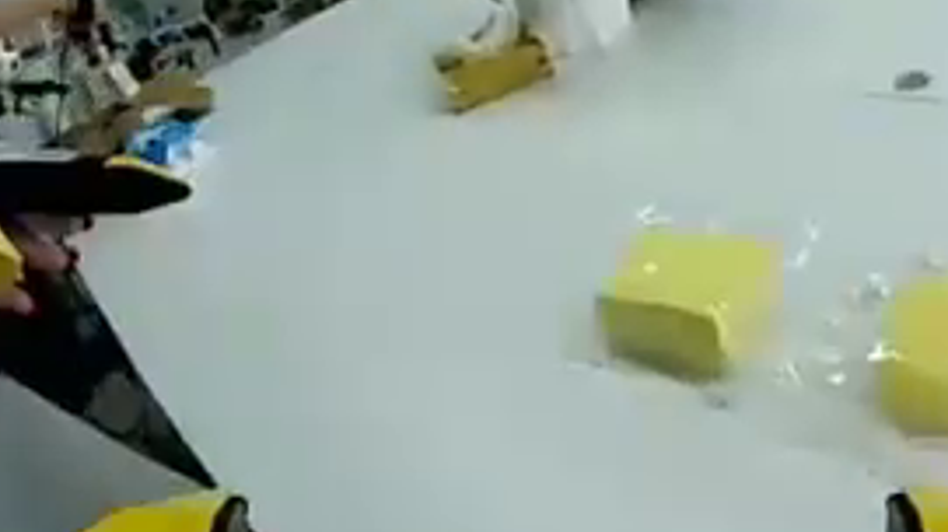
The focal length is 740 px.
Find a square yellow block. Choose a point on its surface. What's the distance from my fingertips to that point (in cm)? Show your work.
Where the fingertips would meet: pixel (626, 485), depth ≈ 12.8 cm
Square yellow block: pixel (687, 299), depth ≈ 39.2 cm
Ahead = object depth - fingertip depth = 39.2 - 12.8 = 26.4 cm
Right of the fingertips ≈ 5.5 cm
Down from the fingertips ≈ 0.7 cm
Total distance = √(ahead² + right² + down²) = √(26.4² + 5.5² + 0.7²) = 27.0 cm
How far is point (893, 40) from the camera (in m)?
0.698
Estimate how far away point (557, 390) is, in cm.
41.8
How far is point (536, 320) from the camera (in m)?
0.484
